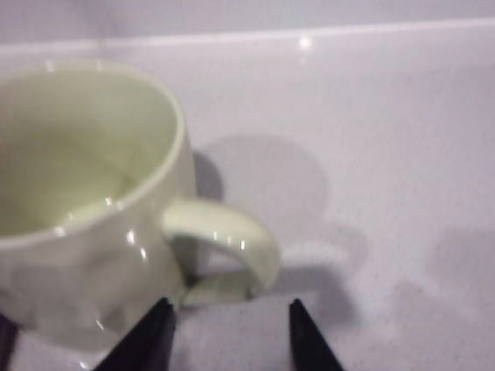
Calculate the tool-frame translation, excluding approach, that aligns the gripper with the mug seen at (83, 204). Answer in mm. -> Go 90 millimeters to the left and 47 millimeters down.
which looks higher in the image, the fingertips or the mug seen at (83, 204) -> The mug seen at (83, 204) is higher in the image.
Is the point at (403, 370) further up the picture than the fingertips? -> No.
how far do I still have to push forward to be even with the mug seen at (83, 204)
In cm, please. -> Estimated 10.0 centimeters.
